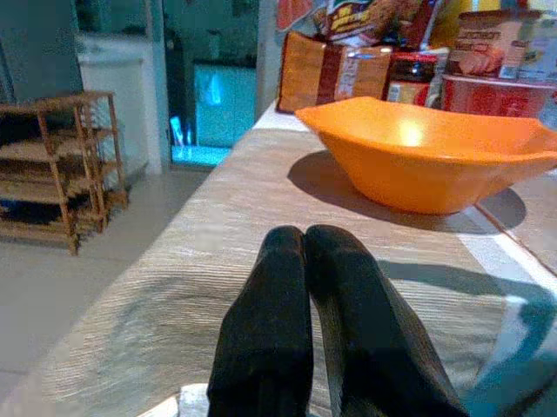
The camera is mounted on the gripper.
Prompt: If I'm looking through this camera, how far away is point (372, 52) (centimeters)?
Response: roughly 51.8 centimeters

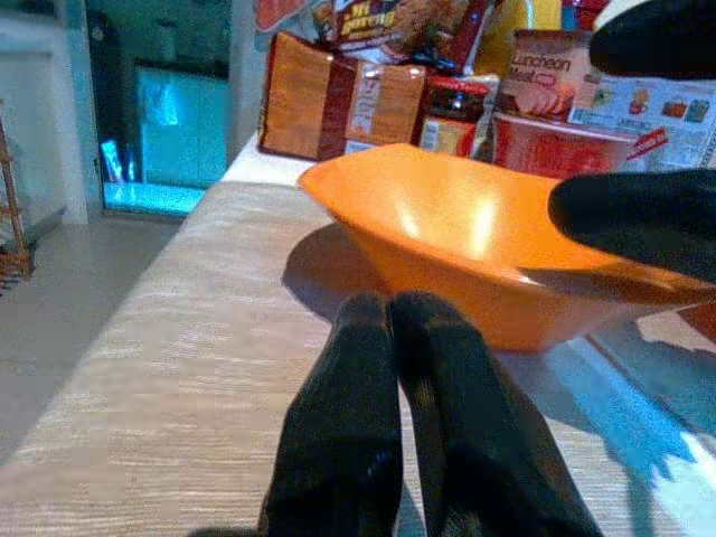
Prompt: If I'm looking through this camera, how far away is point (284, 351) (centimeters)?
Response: roughly 18.0 centimeters

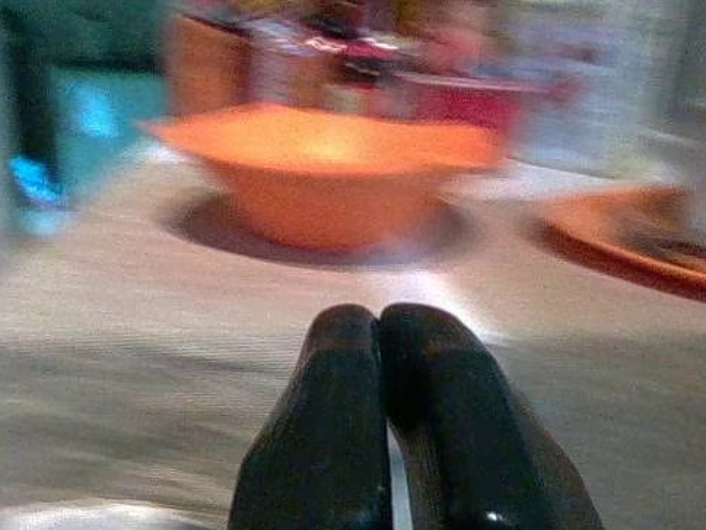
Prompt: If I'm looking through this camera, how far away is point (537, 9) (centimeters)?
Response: roughly 57.6 centimeters

